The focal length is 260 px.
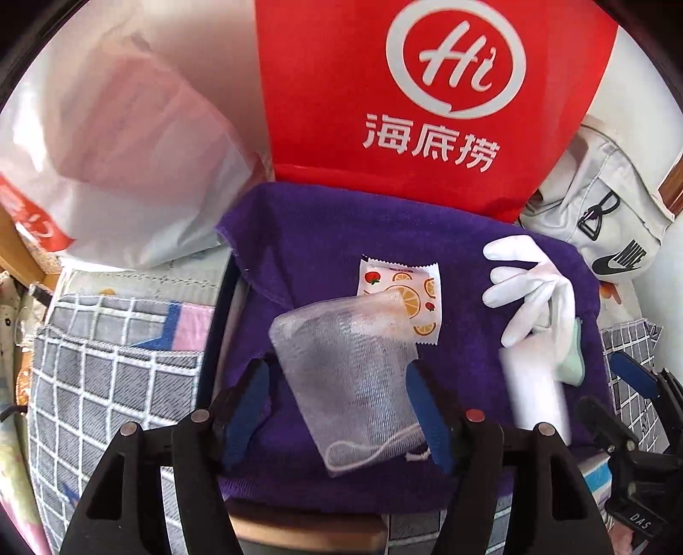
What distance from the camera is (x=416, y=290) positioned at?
0.188 m

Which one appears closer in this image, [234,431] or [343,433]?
[234,431]

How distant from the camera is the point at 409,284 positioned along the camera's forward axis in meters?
0.190

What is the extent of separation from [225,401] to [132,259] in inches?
6.03

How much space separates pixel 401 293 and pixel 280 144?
140 mm

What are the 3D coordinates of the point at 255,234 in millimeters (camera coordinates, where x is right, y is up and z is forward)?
(-58, 44, 176)

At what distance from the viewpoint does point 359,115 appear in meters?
0.135

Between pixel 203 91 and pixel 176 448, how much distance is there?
222mm

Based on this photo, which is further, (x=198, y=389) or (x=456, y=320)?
(x=456, y=320)

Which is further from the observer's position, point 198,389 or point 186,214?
point 186,214

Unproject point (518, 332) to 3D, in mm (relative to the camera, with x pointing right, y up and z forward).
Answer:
(138, -27, 165)

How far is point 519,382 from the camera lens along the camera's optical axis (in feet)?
0.445

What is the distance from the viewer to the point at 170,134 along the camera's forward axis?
0.359 ft

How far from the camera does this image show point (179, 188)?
13.7 centimetres

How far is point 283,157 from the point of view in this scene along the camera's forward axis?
17.3 centimetres

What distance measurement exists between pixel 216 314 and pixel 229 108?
157 mm

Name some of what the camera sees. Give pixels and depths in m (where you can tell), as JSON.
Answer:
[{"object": "purple towel", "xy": [307, 256], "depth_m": 0.194}, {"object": "red paper bag", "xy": [427, 94], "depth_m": 0.113}, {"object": "grey checked cloth", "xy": [107, 384]}, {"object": "white sponge block", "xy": [534, 389], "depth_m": 0.134}, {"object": "white mesh drawstring pouch", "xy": [354, 376]}, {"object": "white plastic bag", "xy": [120, 150]}]

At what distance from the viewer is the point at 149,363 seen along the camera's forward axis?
0.508ft
